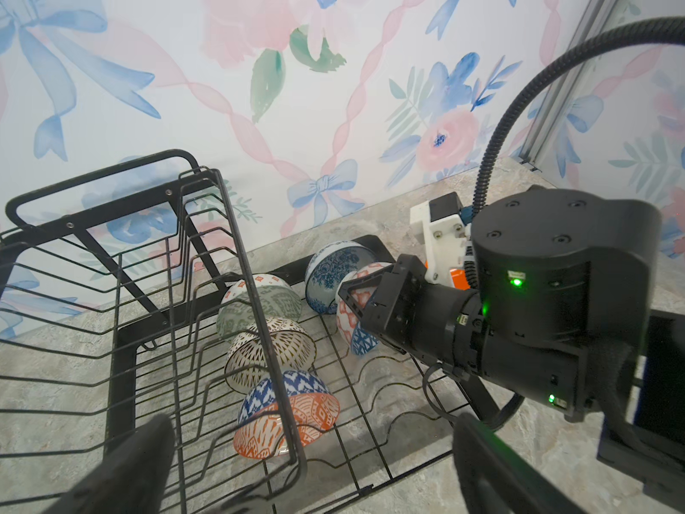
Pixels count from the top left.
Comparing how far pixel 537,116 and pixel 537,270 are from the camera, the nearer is pixel 537,270.
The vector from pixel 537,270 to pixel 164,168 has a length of 18 inches.
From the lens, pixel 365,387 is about 15 inches away.
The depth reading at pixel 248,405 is 11 inches.
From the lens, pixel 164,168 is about 16 inches away.
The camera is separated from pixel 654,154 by 22 inches.
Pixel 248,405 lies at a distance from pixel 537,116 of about 31 inches.
